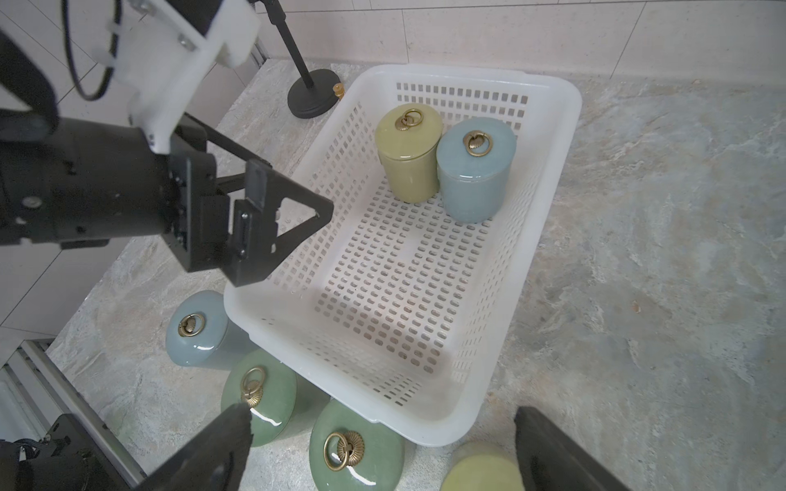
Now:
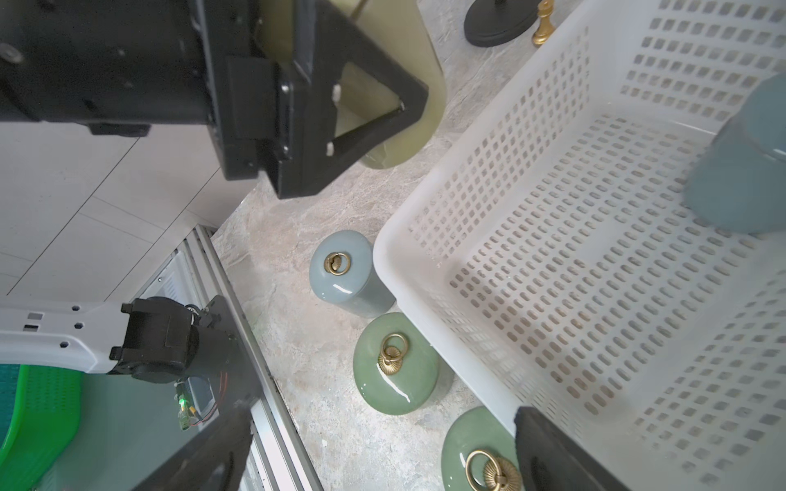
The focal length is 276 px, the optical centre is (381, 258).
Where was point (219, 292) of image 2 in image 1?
[64, 411]
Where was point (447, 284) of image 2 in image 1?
[311, 310]
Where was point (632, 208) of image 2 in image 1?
[424, 217]
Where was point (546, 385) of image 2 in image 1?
[396, 364]
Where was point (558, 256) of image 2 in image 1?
[387, 263]
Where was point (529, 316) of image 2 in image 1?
[376, 315]
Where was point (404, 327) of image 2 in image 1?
[261, 360]
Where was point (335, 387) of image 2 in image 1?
hidden
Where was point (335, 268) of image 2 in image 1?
[190, 330]
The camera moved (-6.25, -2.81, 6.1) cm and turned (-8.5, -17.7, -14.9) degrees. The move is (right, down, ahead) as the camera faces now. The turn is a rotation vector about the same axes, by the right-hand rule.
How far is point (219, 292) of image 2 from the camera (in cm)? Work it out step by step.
Match in image 1: (64, 411)
Lens distortion: small, but non-square pixels can throw off triangulation
Estimated depth ~ 51.2 cm
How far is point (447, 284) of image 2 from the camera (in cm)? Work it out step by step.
Match in image 1: (311, 310)
Lens distortion: small
Without the rotation = (311, 310) rotated by (8.5, 17.7, 14.9) degrees = (392, 260)
Parallax in x = 392 - 447 = -55 px
Pixels from centre = 392 - 381 = 11 px
Depth = (focal length * move right - pixels from centre * move ahead) / parallax = (276 * (-6.25) - 11 * 6.1) / (-55) = (-1725 - 67.1) / (-55) = -1792.1 / (-55) = 32.6 cm
